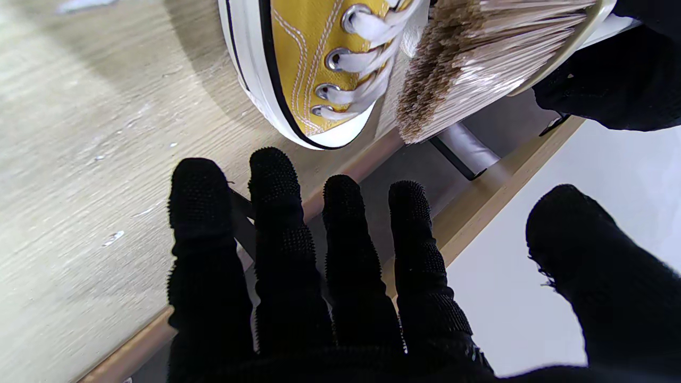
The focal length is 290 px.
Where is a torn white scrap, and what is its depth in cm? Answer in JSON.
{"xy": [117, 235], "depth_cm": 18.9}
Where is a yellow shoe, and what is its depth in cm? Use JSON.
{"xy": [313, 48], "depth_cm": 11.2}
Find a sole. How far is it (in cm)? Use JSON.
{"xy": [247, 25], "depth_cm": 10.8}
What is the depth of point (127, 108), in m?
0.125
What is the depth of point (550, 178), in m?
0.473
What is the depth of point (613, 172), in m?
0.478
